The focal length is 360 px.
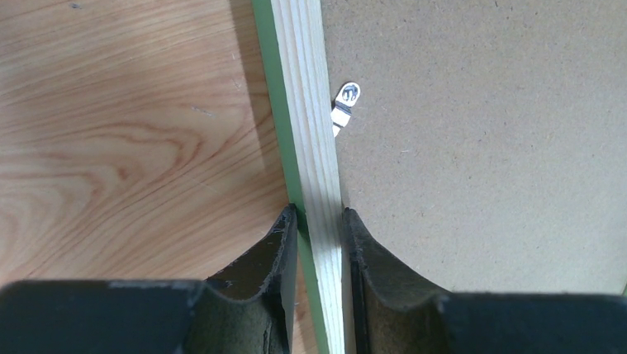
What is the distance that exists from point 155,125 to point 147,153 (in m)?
0.010

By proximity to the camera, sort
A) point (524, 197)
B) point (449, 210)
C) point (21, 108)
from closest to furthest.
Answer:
point (21, 108) < point (449, 210) < point (524, 197)

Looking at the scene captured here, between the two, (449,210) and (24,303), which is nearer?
(24,303)

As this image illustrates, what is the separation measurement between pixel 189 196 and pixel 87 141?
3.7 cm

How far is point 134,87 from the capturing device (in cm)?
11.1

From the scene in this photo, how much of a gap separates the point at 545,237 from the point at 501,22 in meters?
0.163

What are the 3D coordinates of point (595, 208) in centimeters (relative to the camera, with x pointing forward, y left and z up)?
(25.2, -20.6, -2.3)

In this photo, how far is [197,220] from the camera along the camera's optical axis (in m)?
0.139

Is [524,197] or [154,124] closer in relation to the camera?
[154,124]

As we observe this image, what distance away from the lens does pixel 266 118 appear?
5.23 inches

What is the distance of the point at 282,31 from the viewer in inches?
4.44

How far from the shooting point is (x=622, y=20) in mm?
178

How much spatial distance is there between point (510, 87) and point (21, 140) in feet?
0.629

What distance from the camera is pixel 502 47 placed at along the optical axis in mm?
154

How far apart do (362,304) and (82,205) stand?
9.6 cm

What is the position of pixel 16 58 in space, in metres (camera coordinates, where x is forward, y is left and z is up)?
(0.097, 0.080, 0.032)

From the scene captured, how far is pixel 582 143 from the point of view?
8.28 inches

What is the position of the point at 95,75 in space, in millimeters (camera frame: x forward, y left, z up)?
(106, 64, 30)

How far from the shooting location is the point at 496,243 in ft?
0.717

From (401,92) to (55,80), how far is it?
0.117 m

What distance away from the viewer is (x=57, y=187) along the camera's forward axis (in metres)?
0.114

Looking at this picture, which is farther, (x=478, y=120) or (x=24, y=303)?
(x=478, y=120)

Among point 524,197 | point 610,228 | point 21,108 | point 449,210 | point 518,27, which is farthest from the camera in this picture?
point 610,228
